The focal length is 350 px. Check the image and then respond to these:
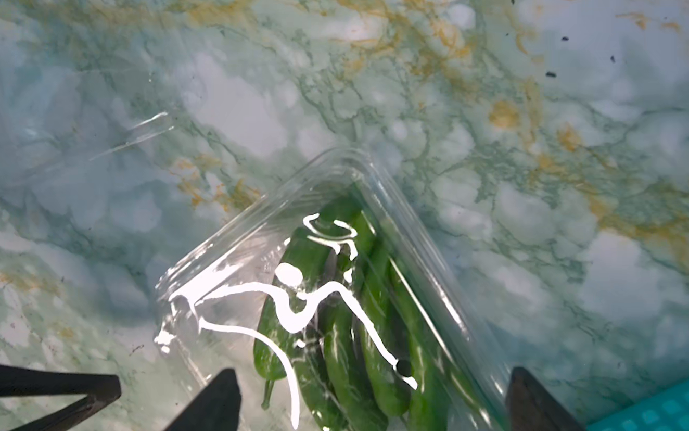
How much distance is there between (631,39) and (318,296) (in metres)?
0.203

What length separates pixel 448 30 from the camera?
176mm

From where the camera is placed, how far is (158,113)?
222 millimetres

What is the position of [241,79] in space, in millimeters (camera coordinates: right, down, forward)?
(-61, -76, 206)

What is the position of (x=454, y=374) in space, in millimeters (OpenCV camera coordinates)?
(64, 84, 204)

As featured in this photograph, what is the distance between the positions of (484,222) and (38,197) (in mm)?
296

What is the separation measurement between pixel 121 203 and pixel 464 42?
0.762 ft

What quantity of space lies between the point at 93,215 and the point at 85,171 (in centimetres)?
2.8

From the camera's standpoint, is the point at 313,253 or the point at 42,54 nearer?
the point at 313,253

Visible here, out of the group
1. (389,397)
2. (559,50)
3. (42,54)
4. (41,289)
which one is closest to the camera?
(559,50)

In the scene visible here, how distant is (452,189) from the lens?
0.618ft

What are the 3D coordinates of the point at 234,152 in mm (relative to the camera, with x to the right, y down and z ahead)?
(-66, -37, 214)

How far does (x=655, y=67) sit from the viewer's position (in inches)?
6.22

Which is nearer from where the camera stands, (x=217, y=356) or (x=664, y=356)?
(x=664, y=356)

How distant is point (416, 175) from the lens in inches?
7.54

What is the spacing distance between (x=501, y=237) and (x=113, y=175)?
245 millimetres

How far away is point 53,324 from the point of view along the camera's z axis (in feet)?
0.871

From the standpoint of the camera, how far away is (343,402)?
20.6 centimetres

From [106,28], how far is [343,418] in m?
0.267

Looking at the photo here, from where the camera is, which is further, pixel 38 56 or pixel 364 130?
pixel 38 56

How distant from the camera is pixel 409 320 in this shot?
19.9 centimetres

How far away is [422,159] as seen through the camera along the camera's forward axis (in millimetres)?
189

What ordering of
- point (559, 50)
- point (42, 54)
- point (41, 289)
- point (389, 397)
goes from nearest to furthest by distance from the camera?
point (559, 50) → point (389, 397) → point (42, 54) → point (41, 289)
